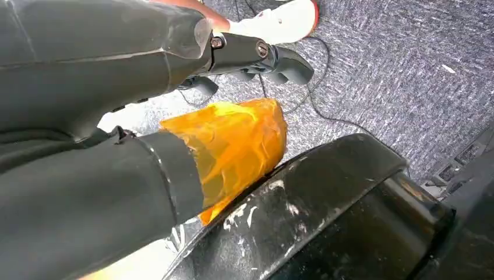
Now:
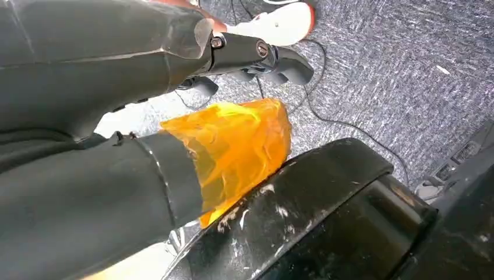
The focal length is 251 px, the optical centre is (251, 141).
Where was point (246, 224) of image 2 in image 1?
[253, 222]
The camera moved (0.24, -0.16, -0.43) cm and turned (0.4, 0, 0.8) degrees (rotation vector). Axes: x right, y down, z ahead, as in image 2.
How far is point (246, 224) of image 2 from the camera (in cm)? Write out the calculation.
Match in image 1: (253, 222)
Lens distortion: small
Corrected for the turn = (253, 222) rotated by (-0.4, 0, -0.8) degrees = (254, 224)
Parallax in x = 254 - 246 = 8 px, too small to triangulate
Depth by eye ≈ 7.0 cm
